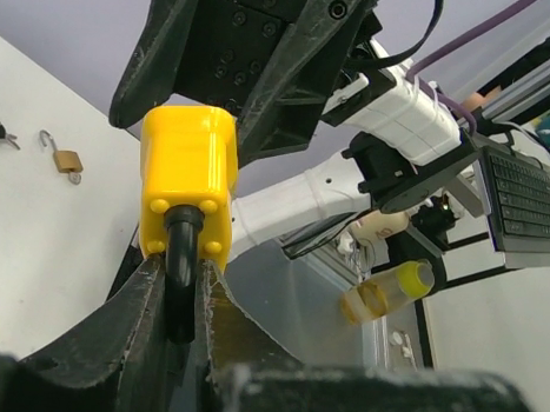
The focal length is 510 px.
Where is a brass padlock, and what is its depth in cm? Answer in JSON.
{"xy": [66, 158], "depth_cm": 73.0}
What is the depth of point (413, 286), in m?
0.900
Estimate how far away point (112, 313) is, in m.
0.099
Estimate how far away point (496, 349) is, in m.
2.410
